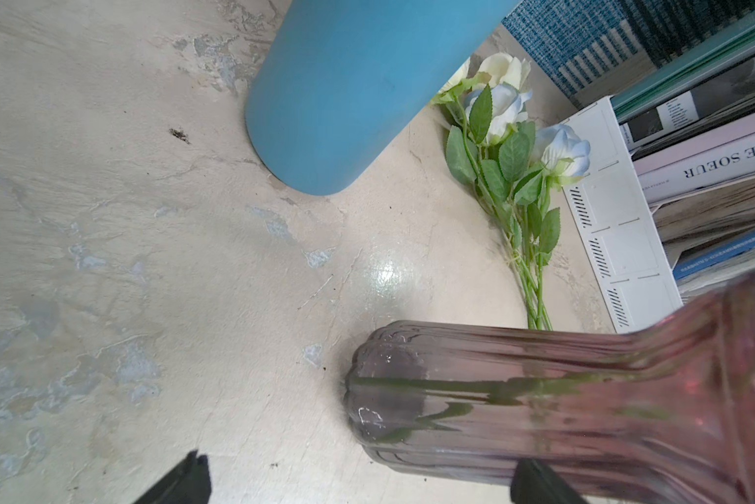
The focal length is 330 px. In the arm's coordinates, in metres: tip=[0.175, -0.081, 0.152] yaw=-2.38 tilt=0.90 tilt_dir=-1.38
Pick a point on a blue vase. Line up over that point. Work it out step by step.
Blue vase: pixel (362, 60)
Spot straight below the gripper: (240, 423)
Error right in the picture ≈ 0.011 m
Error up in the picture ≈ 0.162 m
Picture right, in the arm's axes = (cos(yaw), sin(yaw)) = (cos(-2.38), sin(-2.38)) = (-0.724, -0.690)
Picture up, in the arm's axes = (-sin(yaw), cos(yaw)) = (0.690, -0.724)
Move = error right · picture right + error up · picture up = 0.011 · (-0.724, -0.690) + 0.162 · (0.690, -0.724) = (0.104, -0.125) m
New position = tip + move = (0.175, -0.081) + (0.104, -0.125) = (0.279, -0.206) m
Length of the move = √(0.104² + (-0.125)²) = 0.163 m
Lined up before moving (within 0.02 m)? 0.163 ≥ 0.02, so no
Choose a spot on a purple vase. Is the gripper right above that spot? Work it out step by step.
Purple vase: pixel (663, 417)
Spot straight below the gripper: (240, 423)
Error right in the picture ≈ 0.079 m
Error up in the picture ≈ 0.013 m
Picture right, in the arm's axes = (cos(yaw), sin(yaw)) = (cos(-2.38), sin(-2.38)) = (-0.724, -0.690)
Picture up, in the arm's axes = (-sin(yaw), cos(yaw)) = (0.690, -0.724)
Move = error right · picture right + error up · picture up = 0.079 · (-0.724, -0.690) + 0.013 · (0.690, -0.724) = (-0.048, -0.064) m
New position = tip + move = (0.175, -0.081) + (-0.048, -0.064) = (0.127, -0.145) m
Length of the move = √((-0.048)² + (-0.064)²) = 0.080 m
Lined up (within 0.02 m)? 0.080 ≥ 0.02, so no
